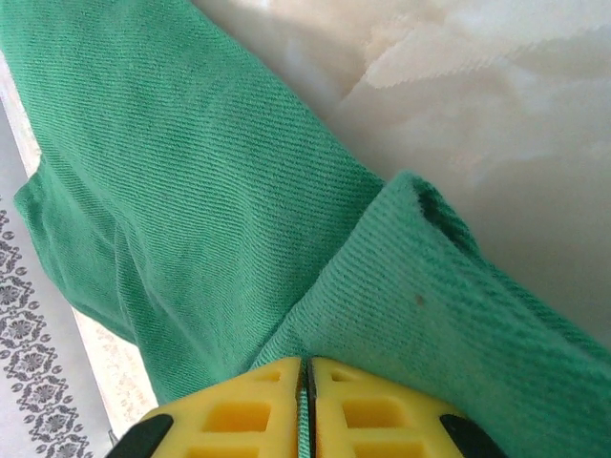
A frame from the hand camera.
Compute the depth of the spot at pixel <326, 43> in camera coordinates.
roughly 10.1 cm
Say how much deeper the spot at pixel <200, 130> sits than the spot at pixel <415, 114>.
roughly 2.6 cm
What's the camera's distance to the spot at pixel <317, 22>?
roughly 10.1 cm
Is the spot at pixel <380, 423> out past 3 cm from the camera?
yep
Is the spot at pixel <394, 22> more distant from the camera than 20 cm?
nope
